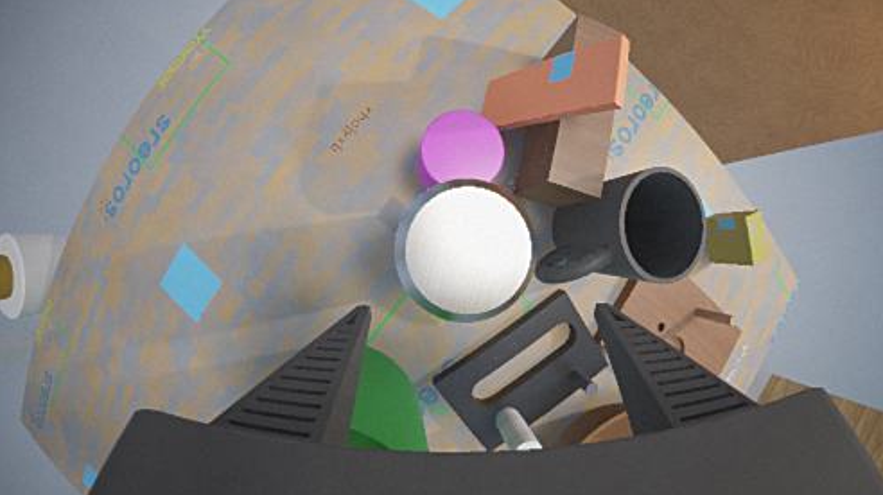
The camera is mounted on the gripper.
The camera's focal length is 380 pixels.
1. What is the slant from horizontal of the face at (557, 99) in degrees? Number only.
66
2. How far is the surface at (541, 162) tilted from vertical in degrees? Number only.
0
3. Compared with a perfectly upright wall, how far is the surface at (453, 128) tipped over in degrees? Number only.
90
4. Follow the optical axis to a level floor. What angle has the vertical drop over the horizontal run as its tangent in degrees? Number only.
84
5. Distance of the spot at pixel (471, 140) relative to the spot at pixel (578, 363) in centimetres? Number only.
18.1
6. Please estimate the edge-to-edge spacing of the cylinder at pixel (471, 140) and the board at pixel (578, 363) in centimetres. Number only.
9.5
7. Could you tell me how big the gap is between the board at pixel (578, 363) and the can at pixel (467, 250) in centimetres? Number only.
5.2
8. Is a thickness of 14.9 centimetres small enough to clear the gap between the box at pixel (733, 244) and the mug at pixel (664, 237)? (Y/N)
N
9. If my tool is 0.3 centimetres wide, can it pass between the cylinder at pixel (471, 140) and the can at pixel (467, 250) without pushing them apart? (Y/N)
Y
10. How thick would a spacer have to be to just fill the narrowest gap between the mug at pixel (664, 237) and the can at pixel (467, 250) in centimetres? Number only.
3.2
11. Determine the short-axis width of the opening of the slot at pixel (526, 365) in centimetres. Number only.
2.2
